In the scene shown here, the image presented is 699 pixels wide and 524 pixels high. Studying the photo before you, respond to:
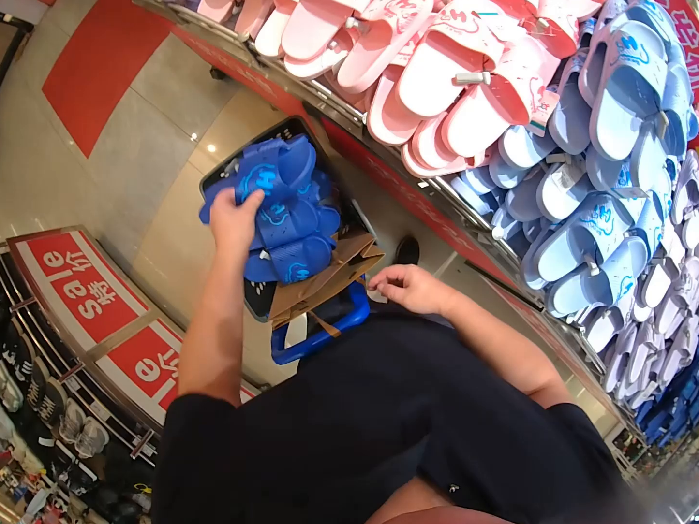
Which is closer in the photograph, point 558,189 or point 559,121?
point 559,121

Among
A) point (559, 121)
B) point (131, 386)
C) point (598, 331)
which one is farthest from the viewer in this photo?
point (131, 386)

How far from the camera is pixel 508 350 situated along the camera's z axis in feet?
1.220

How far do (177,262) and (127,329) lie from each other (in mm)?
501

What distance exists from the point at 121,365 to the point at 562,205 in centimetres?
143.0

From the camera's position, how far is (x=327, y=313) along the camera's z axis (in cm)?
63.5

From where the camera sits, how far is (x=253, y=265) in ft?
2.473

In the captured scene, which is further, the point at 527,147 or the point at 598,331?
the point at 598,331

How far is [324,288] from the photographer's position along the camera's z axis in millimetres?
653

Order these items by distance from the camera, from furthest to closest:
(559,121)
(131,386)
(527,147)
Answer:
(131,386) > (527,147) > (559,121)

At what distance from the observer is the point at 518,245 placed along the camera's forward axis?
62.2cm

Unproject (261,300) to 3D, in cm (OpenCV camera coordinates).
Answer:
(-25.2, 11.3, 82.8)

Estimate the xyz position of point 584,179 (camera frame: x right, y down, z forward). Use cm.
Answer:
(41.1, -13.8, 38.6)

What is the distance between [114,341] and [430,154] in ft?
4.357

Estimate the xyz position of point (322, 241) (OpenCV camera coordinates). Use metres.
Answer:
(-0.064, -0.049, 0.705)

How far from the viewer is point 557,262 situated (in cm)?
43.2

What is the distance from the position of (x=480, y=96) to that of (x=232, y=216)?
0.414 metres

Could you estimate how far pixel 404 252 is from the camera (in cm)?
135.7

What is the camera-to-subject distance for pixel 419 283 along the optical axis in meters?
0.458

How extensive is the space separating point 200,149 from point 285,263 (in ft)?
3.282

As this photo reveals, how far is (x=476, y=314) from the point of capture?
0.417 meters

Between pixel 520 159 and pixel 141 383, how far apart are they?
1335 millimetres

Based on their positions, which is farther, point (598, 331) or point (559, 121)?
point (598, 331)
